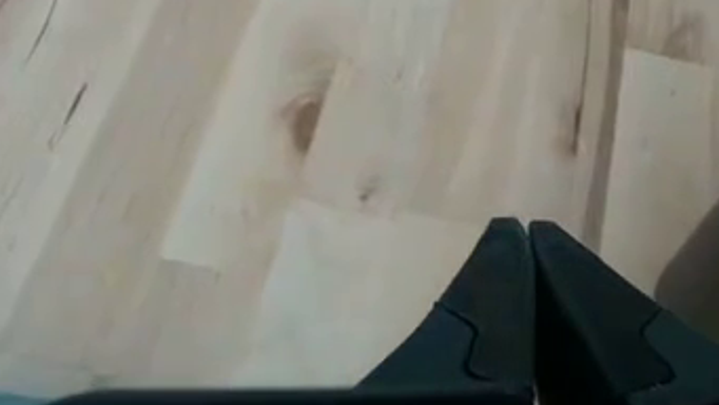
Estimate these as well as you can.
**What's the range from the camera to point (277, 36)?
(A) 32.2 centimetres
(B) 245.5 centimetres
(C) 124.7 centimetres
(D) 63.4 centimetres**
(A)

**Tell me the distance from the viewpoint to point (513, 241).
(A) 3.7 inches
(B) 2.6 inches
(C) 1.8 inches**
(A)

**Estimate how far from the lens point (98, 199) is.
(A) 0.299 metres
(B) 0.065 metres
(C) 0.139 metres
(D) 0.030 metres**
(A)

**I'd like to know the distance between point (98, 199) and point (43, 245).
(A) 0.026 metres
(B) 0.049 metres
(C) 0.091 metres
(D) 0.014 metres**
(A)

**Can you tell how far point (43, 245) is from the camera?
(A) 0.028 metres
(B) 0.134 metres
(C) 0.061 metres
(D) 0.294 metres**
(D)

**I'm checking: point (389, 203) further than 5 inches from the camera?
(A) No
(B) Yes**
(B)

